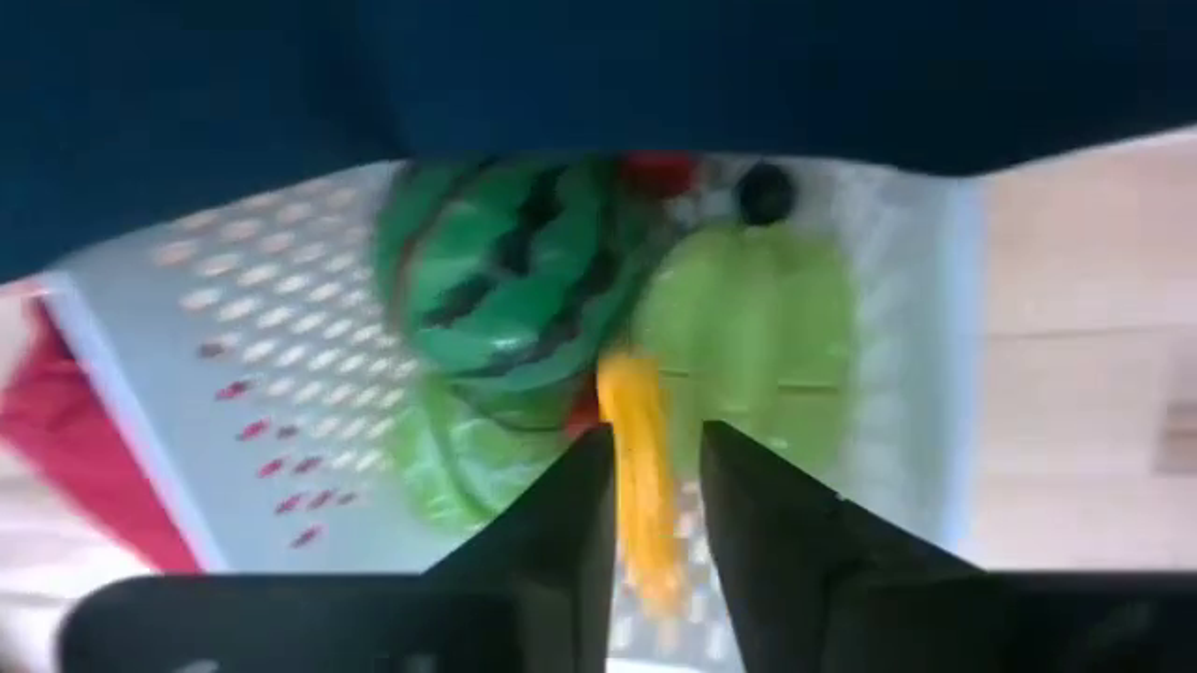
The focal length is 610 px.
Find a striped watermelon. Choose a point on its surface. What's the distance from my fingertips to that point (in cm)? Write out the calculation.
Where the fingertips would meet: at (658, 443), depth ≈ 10.9 cm
Striped watermelon: at (517, 255), depth ≈ 12.2 cm
Forward = object depth - fingertip depth = 12.2 - 10.9 = 1.3 cm
Right of the fingertips ≈ -2.7 cm
Down from the fingertips ≈ -3.5 cm
Total distance = √(forward² + right² + down²) = √(1.3² + (-2.7)² + (-3.5)²) = 4.6 cm
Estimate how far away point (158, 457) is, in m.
0.123
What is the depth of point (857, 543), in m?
0.063
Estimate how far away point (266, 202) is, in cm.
14.3
